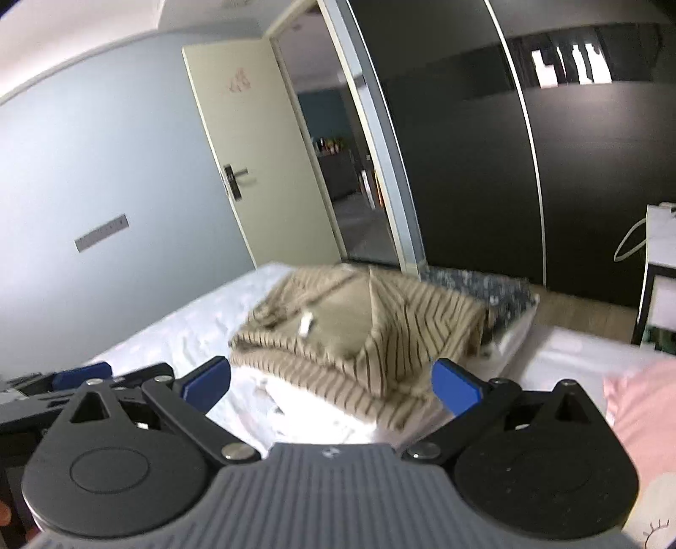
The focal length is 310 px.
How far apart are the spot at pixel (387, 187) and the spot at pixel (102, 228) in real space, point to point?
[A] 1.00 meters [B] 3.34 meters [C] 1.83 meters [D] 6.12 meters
C
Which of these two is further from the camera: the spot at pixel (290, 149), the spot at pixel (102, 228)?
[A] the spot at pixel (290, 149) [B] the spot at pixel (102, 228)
A
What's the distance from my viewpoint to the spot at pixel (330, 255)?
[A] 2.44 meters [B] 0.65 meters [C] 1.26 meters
A
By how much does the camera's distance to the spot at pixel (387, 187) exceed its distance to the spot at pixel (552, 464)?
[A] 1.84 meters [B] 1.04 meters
A
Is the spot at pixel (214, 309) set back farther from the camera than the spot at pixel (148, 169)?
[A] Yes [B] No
B
